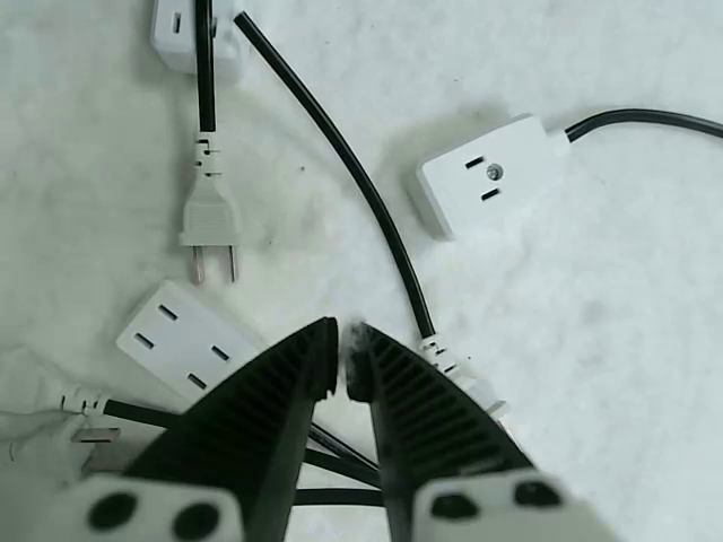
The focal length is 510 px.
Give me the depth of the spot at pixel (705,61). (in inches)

Approximately 7.7 in.

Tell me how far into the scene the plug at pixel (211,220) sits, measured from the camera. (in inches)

Approximately 6.9 in.

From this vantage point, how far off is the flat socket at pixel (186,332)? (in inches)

Approximately 6.6 in.

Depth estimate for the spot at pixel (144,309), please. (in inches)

Approximately 6.5 in.

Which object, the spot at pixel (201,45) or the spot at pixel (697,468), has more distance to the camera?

The spot at pixel (697,468).

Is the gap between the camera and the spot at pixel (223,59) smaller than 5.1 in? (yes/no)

No.

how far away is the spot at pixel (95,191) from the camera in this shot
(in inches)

Approximately 7.3 in.

